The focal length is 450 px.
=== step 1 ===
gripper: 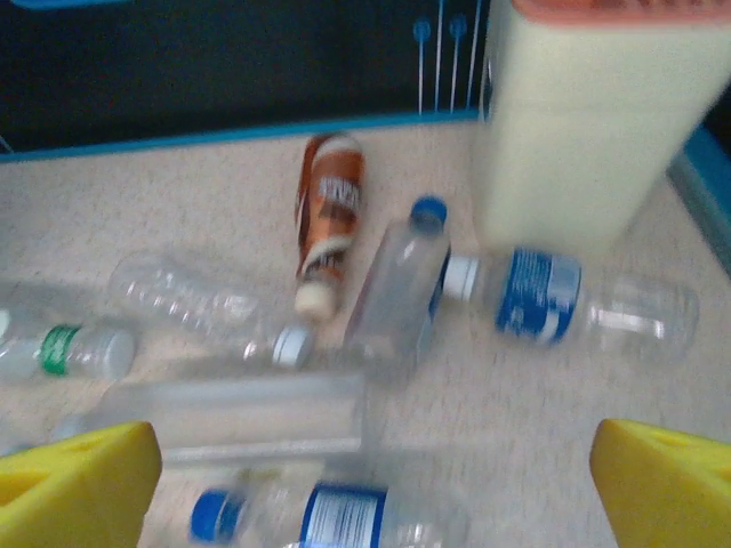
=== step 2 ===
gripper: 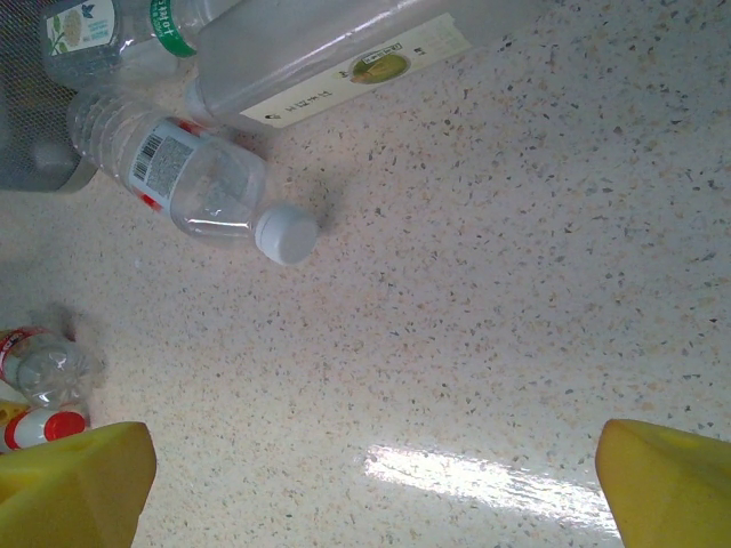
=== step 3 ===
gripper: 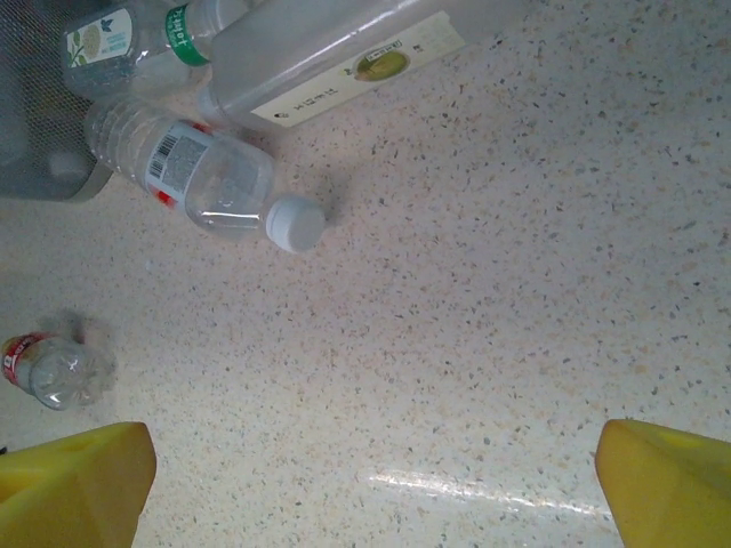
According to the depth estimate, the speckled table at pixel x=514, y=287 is 22.1 cm from the camera.
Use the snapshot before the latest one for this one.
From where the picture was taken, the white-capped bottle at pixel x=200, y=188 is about 24.7 cm away.
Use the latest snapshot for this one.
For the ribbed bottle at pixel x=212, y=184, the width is 5.3 cm.
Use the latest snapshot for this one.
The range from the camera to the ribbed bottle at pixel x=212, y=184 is 26.1 cm.
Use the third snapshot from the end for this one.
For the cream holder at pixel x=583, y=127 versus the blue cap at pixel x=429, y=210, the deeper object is the blue cap.
